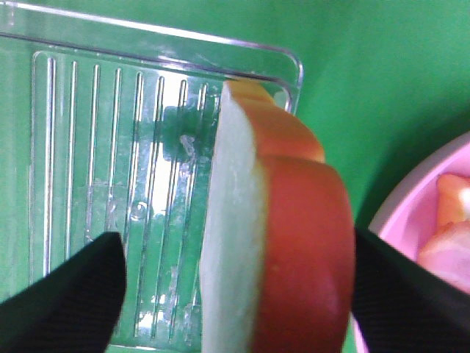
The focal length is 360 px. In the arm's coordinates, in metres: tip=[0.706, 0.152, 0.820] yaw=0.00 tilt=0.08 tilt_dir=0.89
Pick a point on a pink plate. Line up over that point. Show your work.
Pink plate: at (404, 222)
Where the gripper would land: (232, 245)
Error right in the picture: about 0.102 m
Error up in the picture: about -0.025 m, after correcting for the viewing angle (in raw pixels, the point is above the landing spot)
Picture right, in the arm's axes = (cos(yaw), sin(yaw)) = (cos(0.00), sin(0.00)) = (1.000, 0.000)
Picture up, in the arm's axes = (-sin(yaw), cos(yaw)) = (0.000, 1.000)
Move = error right * picture right + error up * picture up = 0.102 * (1.000, 0.000) + (-0.025) * (0.000, 1.000) = (0.102, -0.025) m
New position = tip + move = (0.706, 0.152) + (0.102, -0.025) = (0.808, 0.127) m
Length of the move = sqrt(0.102^2 + (-0.025)^2) = 0.105 m
Lined up before moving (within 0.02 m)? 0.105 >= 0.02, so no
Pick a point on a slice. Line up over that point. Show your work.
Slice: at (277, 254)
Where the gripper would land: (232, 245)
Error right in the picture: about 0.006 m
Error up in the picture: about 0.027 m, after correcting for the viewing angle (in raw pixels, the point is below the landing spot)
Picture right, in the arm's axes = (cos(yaw), sin(yaw)) = (cos(0.00), sin(0.00)) = (1.000, 0.000)
Picture up, in the arm's axes = (-sin(yaw), cos(yaw)) = (0.000, 1.000)
Move = error right * picture right + error up * picture up = 0.006 * (1.000, 0.000) + 0.027 * (0.000, 1.000) = (0.006, 0.027) m
New position = tip + move = (0.706, 0.152) + (0.006, 0.027) = (0.712, 0.179) m
Length of the move = sqrt(0.006^2 + 0.027^2) = 0.028 m
Lined up before moving (within 0.02 m)? 0.028 >= 0.02, so no
